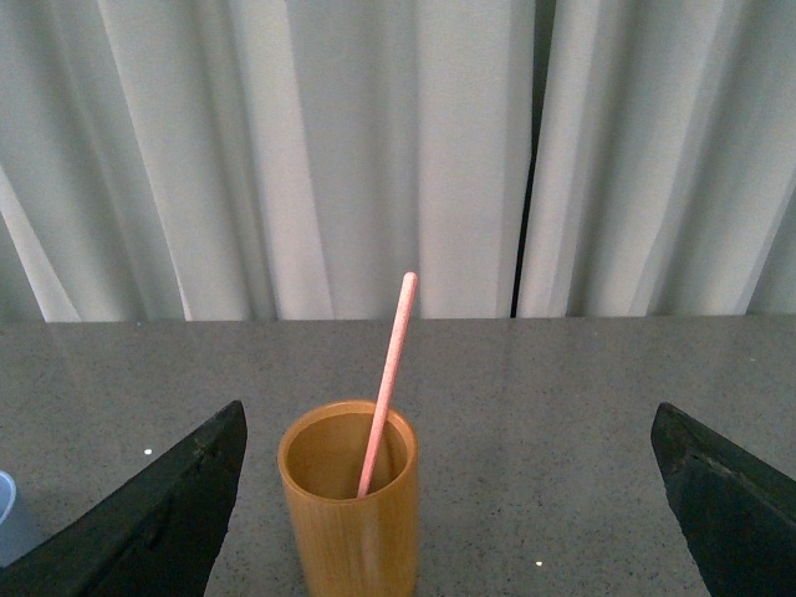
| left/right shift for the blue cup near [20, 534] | 24 cm to the left. |
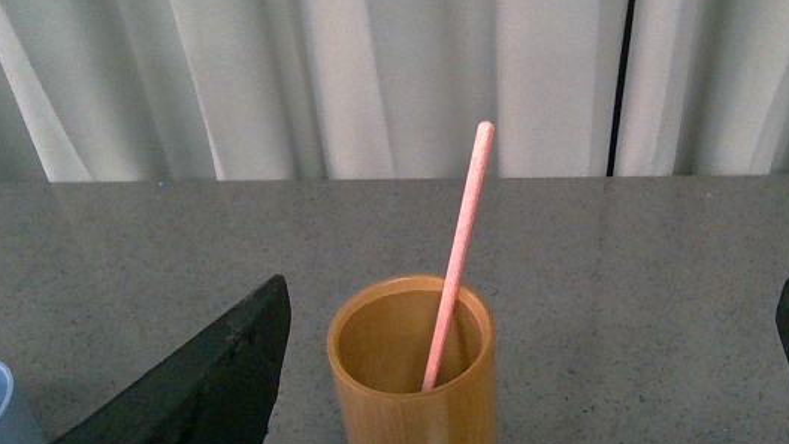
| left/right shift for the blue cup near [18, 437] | 24 cm to the left. |
